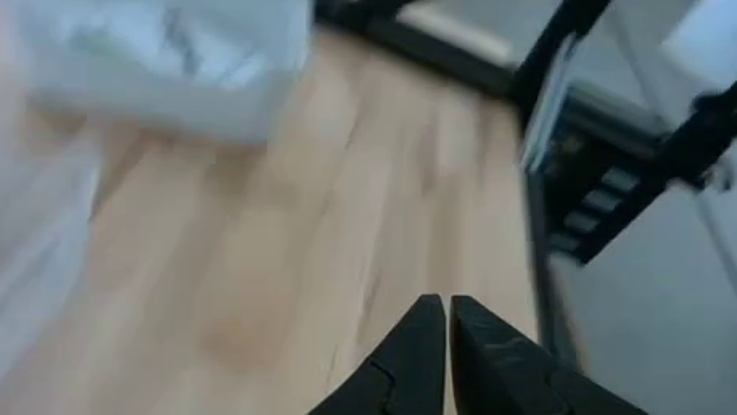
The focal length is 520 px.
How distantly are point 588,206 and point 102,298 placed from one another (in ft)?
2.01

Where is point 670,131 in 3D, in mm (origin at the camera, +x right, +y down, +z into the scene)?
(420, -107, 701)

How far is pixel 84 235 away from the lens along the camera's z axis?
322mm

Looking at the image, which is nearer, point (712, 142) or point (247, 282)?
point (247, 282)

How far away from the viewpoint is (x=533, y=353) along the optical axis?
76 mm

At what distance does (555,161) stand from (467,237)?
28.6 cm

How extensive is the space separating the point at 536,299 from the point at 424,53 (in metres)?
0.33

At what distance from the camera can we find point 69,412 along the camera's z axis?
0.26m

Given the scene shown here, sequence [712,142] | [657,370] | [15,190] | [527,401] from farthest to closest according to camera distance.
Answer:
[657,370]
[712,142]
[15,190]
[527,401]

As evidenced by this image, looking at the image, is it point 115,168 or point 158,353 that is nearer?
point 158,353

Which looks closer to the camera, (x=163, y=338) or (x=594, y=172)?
(x=163, y=338)

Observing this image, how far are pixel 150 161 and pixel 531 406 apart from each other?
367 millimetres

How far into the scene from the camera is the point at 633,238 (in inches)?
85.47

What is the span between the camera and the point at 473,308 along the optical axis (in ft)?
0.31

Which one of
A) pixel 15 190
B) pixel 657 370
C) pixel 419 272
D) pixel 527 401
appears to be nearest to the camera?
pixel 527 401

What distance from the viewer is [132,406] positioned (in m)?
0.27

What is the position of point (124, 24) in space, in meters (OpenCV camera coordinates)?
(-0.199, -0.149, 0.442)

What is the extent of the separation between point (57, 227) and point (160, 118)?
117 mm

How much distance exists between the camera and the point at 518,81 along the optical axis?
1.960 ft

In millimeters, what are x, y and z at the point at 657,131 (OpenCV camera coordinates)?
(395, -105, 690)

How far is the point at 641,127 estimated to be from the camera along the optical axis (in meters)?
0.68

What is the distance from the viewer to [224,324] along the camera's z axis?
31.4cm

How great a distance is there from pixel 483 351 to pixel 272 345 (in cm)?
25.8
